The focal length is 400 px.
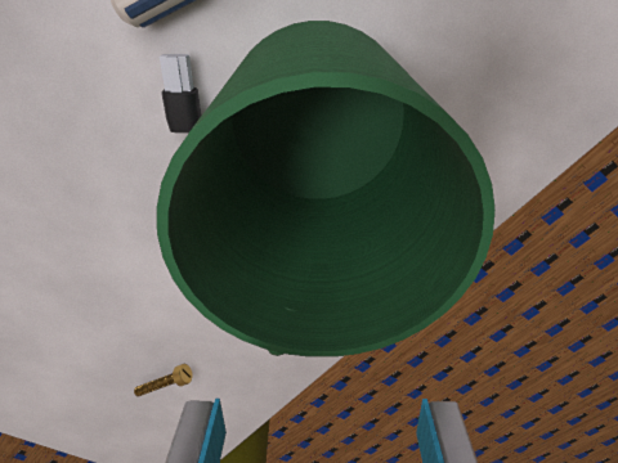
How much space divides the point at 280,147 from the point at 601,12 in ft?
0.522

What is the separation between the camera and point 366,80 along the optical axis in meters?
0.087

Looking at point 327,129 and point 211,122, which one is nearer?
point 211,122

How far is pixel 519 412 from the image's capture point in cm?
182.8

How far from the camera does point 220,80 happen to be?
19.4 cm

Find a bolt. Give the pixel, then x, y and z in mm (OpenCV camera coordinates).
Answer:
[178,376], at (-94, 105, 293)

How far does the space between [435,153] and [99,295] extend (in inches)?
9.12

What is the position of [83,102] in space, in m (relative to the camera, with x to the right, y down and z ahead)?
(-0.111, -0.063, 0.200)

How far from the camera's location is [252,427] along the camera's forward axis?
35.1cm

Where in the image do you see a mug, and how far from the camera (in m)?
[325,199], 0.223 m

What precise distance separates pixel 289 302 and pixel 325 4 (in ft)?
0.427

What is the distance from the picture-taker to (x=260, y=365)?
0.307 m

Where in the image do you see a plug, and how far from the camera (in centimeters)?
(179, 93), 18.5 centimeters

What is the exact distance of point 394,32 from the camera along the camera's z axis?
7.20 inches

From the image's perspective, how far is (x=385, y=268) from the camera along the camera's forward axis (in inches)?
6.23

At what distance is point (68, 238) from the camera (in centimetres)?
24.4

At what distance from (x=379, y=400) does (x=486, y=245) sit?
1842 millimetres

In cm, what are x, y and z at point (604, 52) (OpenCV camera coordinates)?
(13.9, -8.4, 18.7)
